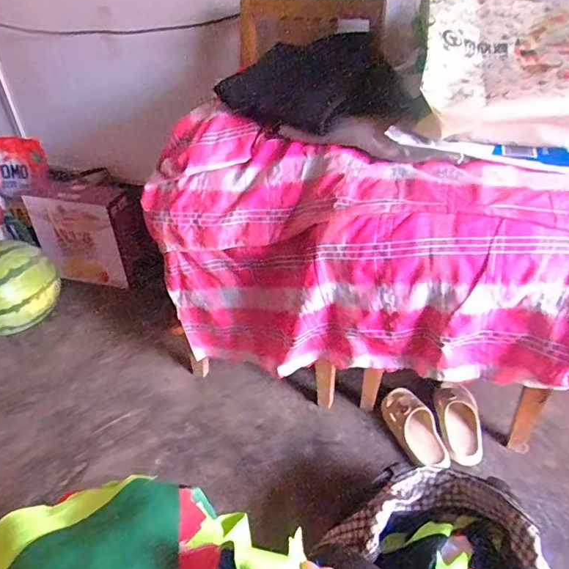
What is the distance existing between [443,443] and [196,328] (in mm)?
628

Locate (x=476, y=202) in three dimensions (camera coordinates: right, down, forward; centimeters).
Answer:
(29.8, -12.6, 71.8)

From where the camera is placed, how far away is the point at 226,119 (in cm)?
95.3

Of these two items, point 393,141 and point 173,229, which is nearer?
point 393,141

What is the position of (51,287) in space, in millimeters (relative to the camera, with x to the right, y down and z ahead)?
(-669, 9, 1386)

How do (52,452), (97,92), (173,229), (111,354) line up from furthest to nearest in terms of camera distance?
(97,92) → (111,354) → (52,452) → (173,229)

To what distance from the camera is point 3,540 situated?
20.10 inches

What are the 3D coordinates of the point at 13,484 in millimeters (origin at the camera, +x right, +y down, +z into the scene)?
(-578, 427, 1039)

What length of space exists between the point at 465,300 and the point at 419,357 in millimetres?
152

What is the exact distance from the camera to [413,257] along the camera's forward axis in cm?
74.0

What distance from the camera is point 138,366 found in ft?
4.09

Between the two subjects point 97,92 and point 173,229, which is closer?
point 173,229

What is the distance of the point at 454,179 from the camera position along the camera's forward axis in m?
0.77

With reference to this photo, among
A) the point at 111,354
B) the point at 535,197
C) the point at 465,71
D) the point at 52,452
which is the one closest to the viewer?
the point at 535,197

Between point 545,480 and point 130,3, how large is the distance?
5.336ft

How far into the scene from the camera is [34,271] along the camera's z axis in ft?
4.37

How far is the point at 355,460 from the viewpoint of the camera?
3.502 feet

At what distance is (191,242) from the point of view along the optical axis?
3.194 feet

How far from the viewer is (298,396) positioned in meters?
1.20

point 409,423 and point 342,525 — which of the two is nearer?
point 342,525

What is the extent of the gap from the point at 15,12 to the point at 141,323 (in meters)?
1.02

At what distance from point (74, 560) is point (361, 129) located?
738 millimetres

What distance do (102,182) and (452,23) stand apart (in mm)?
1282
